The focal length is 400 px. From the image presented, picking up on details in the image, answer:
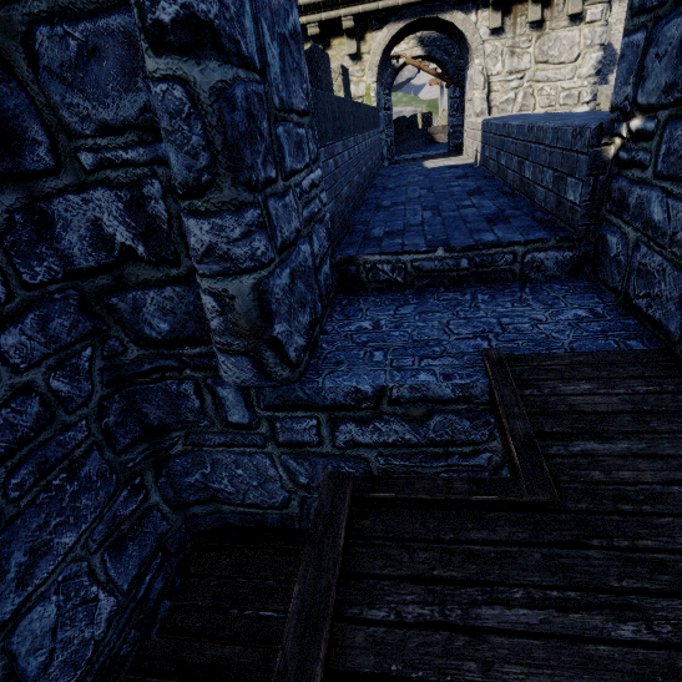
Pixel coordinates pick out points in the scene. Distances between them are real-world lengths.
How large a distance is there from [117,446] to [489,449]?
3117mm

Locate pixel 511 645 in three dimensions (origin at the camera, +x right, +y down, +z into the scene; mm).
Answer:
(637, 1137, 1455)

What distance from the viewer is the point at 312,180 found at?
3.87m

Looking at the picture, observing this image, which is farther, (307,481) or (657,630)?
(307,481)

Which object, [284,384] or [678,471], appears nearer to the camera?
[678,471]

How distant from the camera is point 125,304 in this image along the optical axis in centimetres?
309

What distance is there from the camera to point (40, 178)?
2.64 metres

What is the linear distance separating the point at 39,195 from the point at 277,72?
186cm

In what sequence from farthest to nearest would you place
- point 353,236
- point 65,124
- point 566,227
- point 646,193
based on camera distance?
point 353,236, point 566,227, point 646,193, point 65,124

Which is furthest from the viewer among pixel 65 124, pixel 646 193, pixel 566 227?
pixel 566 227

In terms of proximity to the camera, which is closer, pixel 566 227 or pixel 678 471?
pixel 678 471

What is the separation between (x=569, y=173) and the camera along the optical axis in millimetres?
4283

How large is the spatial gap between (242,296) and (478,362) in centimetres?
190

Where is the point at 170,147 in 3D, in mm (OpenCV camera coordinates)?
(-949, -1071, 2256)

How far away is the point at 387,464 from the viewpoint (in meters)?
3.50

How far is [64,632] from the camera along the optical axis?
282 cm

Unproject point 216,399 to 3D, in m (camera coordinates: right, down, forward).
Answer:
(-1.07, 0.51, 3.44)

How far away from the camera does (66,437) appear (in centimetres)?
294

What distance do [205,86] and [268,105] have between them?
0.77 metres

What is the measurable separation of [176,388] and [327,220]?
237 centimetres

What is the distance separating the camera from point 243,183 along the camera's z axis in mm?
2375

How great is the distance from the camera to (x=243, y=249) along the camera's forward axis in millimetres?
2492

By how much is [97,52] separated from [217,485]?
11.5 feet
